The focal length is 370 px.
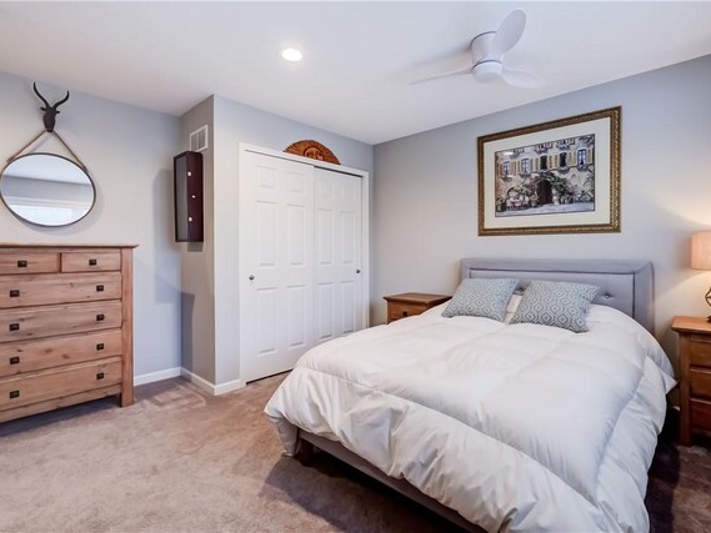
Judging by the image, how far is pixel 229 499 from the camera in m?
1.81

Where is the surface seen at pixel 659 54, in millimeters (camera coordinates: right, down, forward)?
(2038, -1424, 2384)

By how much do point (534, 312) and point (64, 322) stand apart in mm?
3247

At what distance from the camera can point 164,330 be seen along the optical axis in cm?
357

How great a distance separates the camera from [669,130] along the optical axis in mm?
2553

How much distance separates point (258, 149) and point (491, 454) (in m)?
3.04

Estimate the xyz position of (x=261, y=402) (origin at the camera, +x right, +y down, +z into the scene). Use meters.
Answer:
(-0.74, 1.09, 3.00)

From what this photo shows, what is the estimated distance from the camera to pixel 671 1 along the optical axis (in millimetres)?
1897

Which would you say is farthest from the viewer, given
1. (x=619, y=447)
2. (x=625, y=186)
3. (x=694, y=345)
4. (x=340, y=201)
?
(x=340, y=201)

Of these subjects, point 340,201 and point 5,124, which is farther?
point 340,201

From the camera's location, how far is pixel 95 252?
2.76m

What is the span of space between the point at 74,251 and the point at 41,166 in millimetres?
842

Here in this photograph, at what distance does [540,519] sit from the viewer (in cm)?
103

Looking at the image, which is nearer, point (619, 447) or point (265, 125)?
point (619, 447)

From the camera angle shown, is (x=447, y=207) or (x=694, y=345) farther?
(x=447, y=207)

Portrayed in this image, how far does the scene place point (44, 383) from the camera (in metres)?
2.58

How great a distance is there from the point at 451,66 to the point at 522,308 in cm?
179

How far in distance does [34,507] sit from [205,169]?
8.01ft

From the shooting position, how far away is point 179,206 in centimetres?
337

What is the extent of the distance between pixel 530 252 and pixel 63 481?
11.7 feet

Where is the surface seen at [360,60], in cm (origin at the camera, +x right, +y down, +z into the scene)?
(4, -141, 254)

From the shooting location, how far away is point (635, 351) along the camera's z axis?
1959mm

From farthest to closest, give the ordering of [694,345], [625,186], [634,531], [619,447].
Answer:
[625,186] → [694,345] → [619,447] → [634,531]
